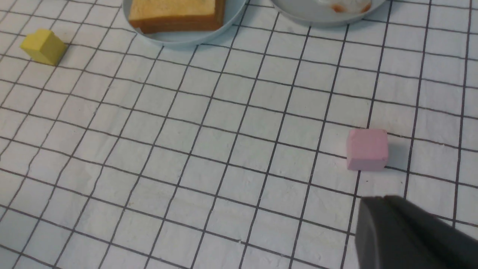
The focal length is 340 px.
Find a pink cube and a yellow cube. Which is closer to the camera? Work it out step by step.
Pink cube: at (367, 142), depth ~ 34.7 cm
Yellow cube: at (42, 44), depth ~ 46.6 cm
Compare the depths: 34.7 < 46.6
Answer: pink cube
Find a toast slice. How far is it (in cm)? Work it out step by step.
Location: (157, 15)
Edges: (128, 16), (223, 16)
Size in pixels = 223 - 128 = 95 px
Actual size ~ 12.7 cm
Distance from the camera = focal length * actual size / size in pixels = 340 * 12.7 / 95 = 45.5 cm
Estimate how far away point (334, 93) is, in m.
0.416
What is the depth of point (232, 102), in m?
0.429
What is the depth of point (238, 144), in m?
0.404
